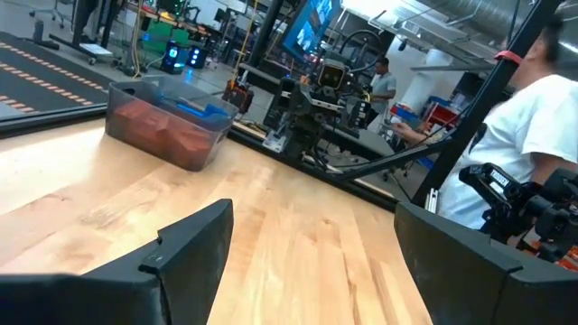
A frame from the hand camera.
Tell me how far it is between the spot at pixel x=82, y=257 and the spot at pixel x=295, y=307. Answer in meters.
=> Estimated: 0.219 meters.
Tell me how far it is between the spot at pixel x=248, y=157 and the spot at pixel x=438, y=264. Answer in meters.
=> Estimated: 0.622 meters.
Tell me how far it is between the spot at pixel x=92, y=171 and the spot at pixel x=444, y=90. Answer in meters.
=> Estimated: 5.520 meters.
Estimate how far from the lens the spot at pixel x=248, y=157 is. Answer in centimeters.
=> Estimated at 68.6 centimeters.
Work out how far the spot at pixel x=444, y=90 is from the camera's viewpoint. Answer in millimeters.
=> Depth: 4929 millimeters.
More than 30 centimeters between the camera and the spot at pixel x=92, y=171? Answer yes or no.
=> yes
